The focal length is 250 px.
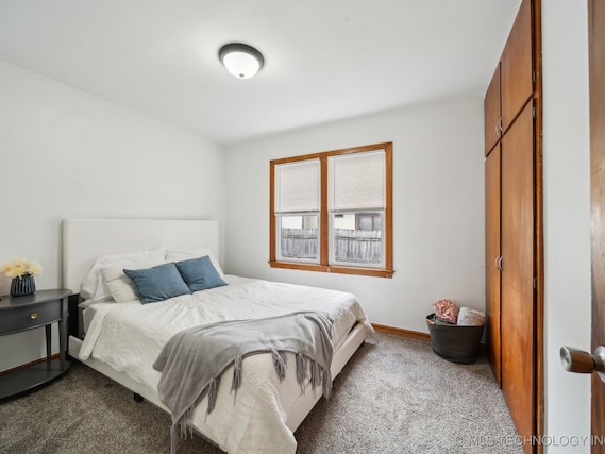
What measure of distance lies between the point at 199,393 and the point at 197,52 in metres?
2.36

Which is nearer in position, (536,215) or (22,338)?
(536,215)

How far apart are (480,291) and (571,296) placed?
1.76m

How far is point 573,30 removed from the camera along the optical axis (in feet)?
3.09

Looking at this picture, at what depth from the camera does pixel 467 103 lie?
2.58 metres

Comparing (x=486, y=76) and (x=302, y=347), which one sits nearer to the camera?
(x=302, y=347)

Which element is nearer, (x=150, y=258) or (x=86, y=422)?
(x=86, y=422)

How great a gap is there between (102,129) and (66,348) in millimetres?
2174

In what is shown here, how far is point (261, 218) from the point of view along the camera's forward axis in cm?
391

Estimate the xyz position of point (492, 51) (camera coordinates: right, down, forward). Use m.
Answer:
(1.48, -1.36, 1.92)

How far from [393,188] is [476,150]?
0.88 meters

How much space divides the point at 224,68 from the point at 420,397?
10.1 ft

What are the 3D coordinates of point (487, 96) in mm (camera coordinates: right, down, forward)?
(1778, -1256, 2371)

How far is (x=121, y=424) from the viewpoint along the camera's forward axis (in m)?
1.64

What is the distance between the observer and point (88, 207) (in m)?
2.63

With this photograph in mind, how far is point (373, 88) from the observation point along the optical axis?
2.47 metres

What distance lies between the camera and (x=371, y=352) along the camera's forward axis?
2.52m

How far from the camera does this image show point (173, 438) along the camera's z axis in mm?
1361

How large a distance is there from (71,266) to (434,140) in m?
3.85

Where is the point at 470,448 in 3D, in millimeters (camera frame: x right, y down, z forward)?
(972, 1276, 1430)

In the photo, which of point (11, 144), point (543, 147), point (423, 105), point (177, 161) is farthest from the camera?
point (177, 161)

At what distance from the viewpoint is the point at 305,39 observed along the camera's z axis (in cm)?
183

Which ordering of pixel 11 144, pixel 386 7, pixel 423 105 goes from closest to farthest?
1. pixel 386 7
2. pixel 11 144
3. pixel 423 105
